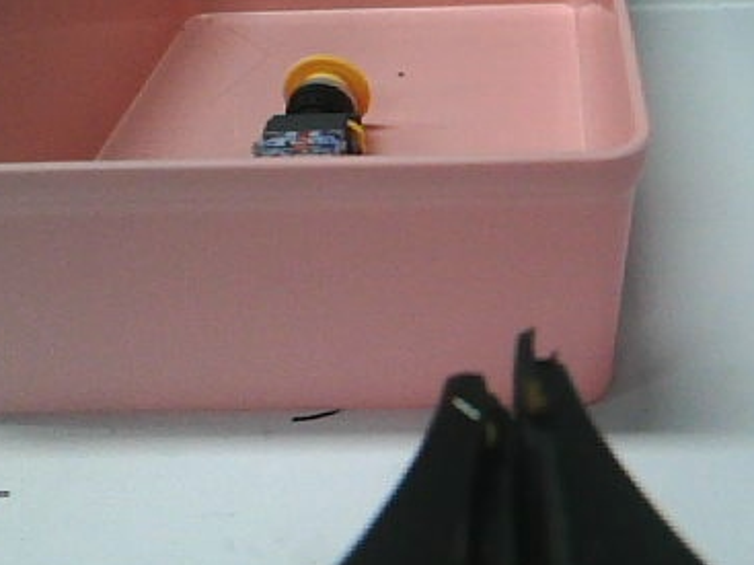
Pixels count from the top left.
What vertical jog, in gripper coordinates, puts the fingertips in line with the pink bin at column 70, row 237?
43 millimeters down.
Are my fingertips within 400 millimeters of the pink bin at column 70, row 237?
Yes.
